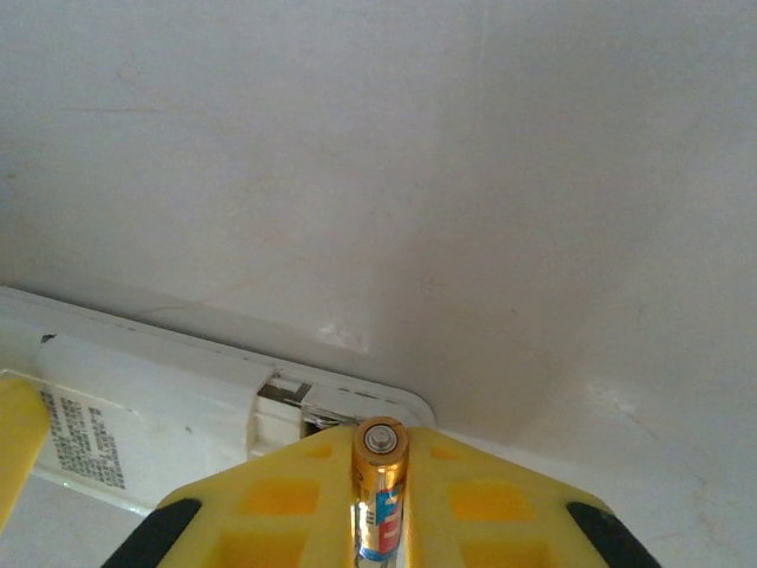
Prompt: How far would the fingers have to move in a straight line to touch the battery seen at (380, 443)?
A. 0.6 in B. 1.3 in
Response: A.

